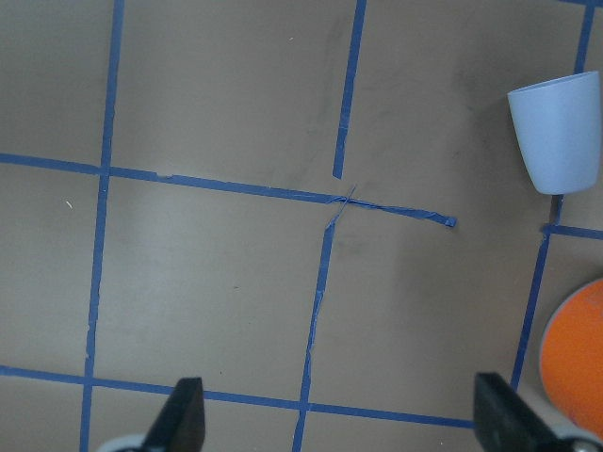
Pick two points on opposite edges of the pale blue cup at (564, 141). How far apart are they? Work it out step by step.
Actual size ≈ 11.1 cm
Edges: (552, 80), (575, 191)
Apparent size = √((575 - 552)² + (191 - 80)²) = 113 px
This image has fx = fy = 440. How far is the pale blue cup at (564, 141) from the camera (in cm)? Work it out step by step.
Depth = focal length × actual size / apparent size = 440 × 11.1 / 113 = 43.2 cm
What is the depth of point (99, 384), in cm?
49.5
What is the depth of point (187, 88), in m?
0.454
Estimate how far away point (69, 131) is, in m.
0.457
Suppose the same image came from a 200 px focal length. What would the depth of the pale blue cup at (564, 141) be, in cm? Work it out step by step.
Depth = focal length × actual size / apparent size = 200 × 11.1 / 113 = 19.6 cm
